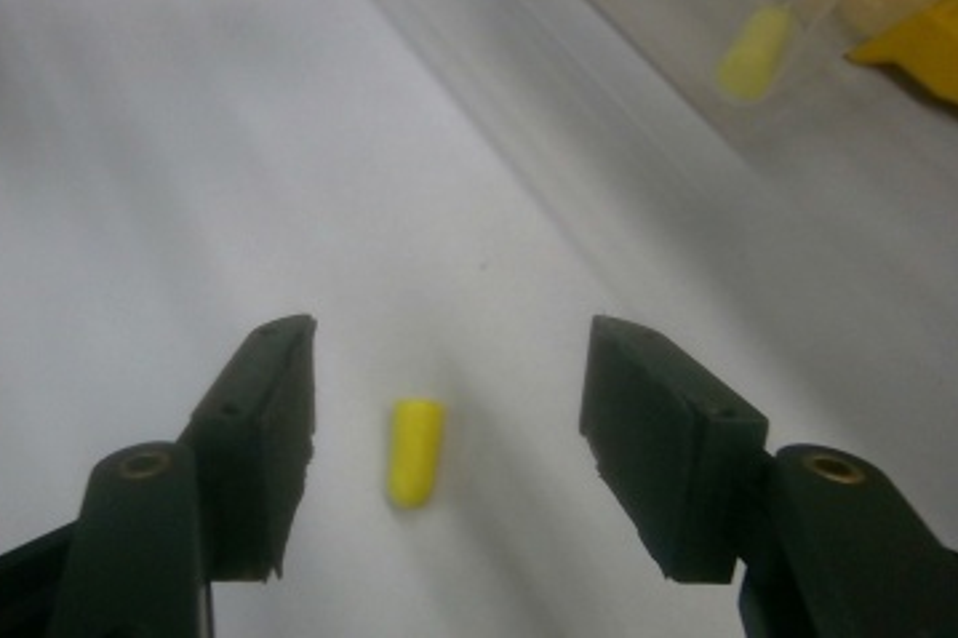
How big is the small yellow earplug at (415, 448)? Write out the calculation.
Physical size ~ 2.5 cm
Opposite edges: (410, 509), (419, 400)
Size in the image = sqrt((419 - 410)**2 + (509 - 400)**2) = 109 px
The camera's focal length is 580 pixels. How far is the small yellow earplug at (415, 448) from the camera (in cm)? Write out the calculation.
Distance from the camera = focal length * physical size / size in the image = 580 * 2.5 / 109 = 13.3 cm
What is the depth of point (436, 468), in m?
0.143
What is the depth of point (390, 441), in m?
0.146
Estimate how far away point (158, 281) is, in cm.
16.5
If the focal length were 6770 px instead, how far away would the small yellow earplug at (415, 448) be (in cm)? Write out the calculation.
Distance from the camera = focal length * physical size / size in the image = 6770 * 2.5 / 109 = 155.3 cm
